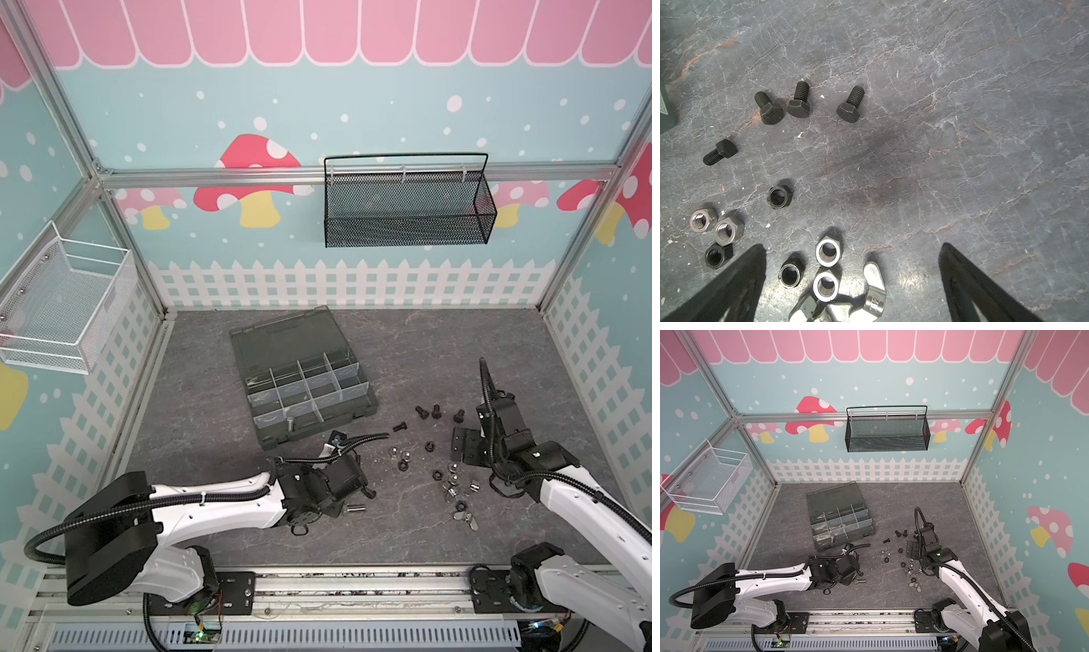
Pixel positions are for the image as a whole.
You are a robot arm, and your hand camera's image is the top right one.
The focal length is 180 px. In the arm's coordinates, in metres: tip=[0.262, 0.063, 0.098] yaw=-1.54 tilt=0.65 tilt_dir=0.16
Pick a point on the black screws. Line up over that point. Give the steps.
Black screws: pixel (798, 102)
Spot straight below the gripper: (858, 224)
Offset right in the image ≈ -0.058 m
Offset up in the image ≈ 0.113 m
Image right, in the arm's axes = (cos(yaw), sin(yaw)) = (cos(-1.54), sin(-1.54)) = (0.031, -1.000)
Image up, in the arm's axes = (-sin(yaw), cos(yaw)) = (1.000, 0.031)
Move = offset right · image right + offset up · image up = -0.058 · (0.031, -1.000) + 0.113 · (1.000, 0.031) = (0.111, 0.062) m
Goal = tip + move = (0.262, 0.063) + (0.111, 0.062) = (0.373, 0.125) m
Distance to move = √(0.111² + 0.062²) = 0.127 m
Already lined up (within 0.02 m)? 0.127 ≥ 0.02, so no
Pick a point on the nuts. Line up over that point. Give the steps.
Nuts: pixel (724, 229)
Spot straight below the gripper: (858, 224)
Offset right in the image ≈ -0.137 m
Offset up in the image ≈ -0.006 m
Image right, in the arm's axes = (cos(yaw), sin(yaw)) = (cos(-1.54), sin(-1.54)) = (0.031, -1.000)
Image up, in the arm's axes = (-sin(yaw), cos(yaw)) = (1.000, 0.031)
Move = offset right · image right + offset up · image up = -0.137 · (0.031, -1.000) + (-0.006) · (1.000, 0.031) = (-0.010, 0.137) m
Goal = tip + move = (0.262, 0.063) + (-0.010, 0.137) = (0.252, 0.200) m
Distance to move = √((-0.010)² + 0.137²) = 0.137 m
Already lined up (within 0.02 m)? 0.137 ≥ 0.02, so no
